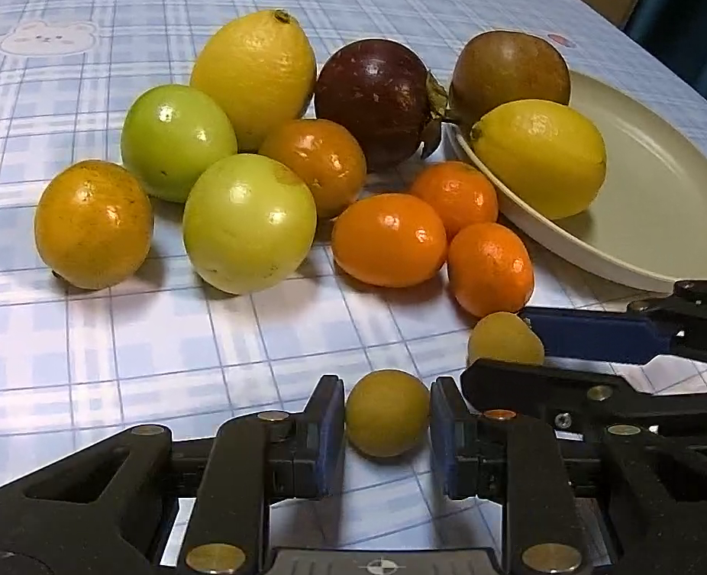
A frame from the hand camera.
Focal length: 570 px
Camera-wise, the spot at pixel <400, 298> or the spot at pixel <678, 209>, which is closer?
The spot at pixel <400, 298>.
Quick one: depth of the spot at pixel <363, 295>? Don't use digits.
Twenty-one centimetres.
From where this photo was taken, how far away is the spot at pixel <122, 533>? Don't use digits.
Seven centimetres.
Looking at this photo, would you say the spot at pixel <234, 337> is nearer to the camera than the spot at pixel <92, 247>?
No.
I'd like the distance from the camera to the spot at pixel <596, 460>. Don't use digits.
Nine centimetres.
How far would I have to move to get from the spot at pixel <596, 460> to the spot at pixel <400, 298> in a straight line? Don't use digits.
Fourteen centimetres.
